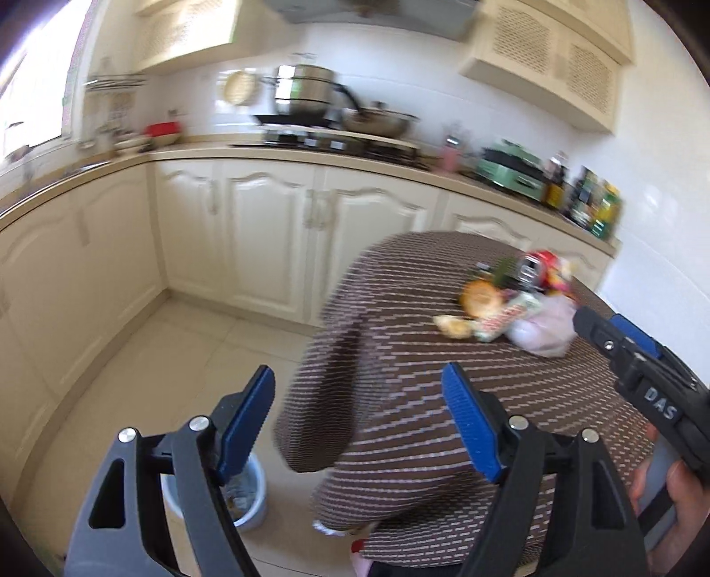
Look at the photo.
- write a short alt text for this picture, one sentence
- a robot gripper's view of a kitchen with cream cabinets and a pile of mixed items on a striped cloth.
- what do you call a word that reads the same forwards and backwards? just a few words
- it's called a palindrome
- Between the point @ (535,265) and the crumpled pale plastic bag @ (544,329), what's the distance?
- About 18.4 cm, straight-line.
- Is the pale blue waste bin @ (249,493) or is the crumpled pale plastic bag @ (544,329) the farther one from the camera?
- The pale blue waste bin is more distant.
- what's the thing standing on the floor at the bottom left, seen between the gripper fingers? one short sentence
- it's a pale blue bin with some rubbish in it.
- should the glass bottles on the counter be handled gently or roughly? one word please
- gently
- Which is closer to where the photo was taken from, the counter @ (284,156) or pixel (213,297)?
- The counter @ (284,156) is closest.
